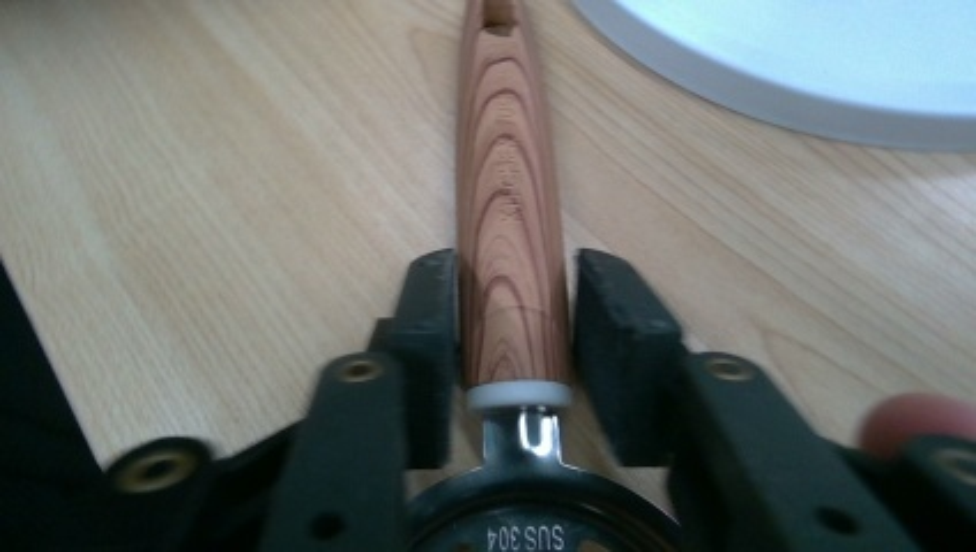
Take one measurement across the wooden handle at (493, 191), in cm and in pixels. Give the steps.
Real size ≈ 1.9 cm
Edges: (458, 193), (555, 190)
Apparent size = sqrt((555 - 458)^2 + (193 - 190)^2) = 97 px
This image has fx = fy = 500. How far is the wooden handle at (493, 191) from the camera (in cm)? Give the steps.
Distance = focal length * real size / apparent size = 500 * 1.9 / 97 = 9.8 cm
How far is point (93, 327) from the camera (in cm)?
12.1
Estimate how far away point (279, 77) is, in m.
0.15
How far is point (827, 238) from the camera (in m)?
0.12
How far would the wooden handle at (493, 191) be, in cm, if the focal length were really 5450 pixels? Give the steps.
Distance = focal length * real size / apparent size = 5450 * 1.9 / 97 = 106.8 cm
